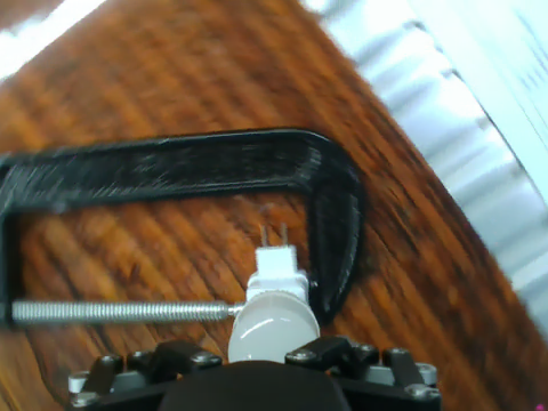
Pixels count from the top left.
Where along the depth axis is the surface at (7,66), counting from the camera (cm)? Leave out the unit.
38
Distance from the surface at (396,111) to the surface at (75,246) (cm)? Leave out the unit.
25
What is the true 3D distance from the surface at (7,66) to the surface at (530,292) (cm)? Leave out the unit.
41
